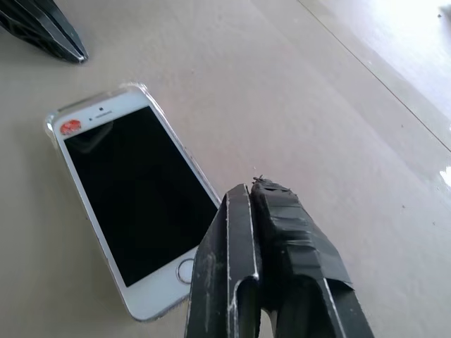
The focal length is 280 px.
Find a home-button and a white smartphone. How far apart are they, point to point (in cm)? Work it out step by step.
Home-button: at (185, 267), depth ≈ 13.4 cm
White smartphone: at (151, 203), depth ≈ 14.6 cm
Offset in the image plane ≈ 3.5 cm
Depth offset = 14.6 - 13.4 = 1.2 cm
Total distance = sqrt(offset in the image plane^2 + depth offset^2) = sqrt(3.5^2 + 1.2^2) = 3.7 cm
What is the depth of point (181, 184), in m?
0.153
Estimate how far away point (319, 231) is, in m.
0.068
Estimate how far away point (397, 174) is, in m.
0.174
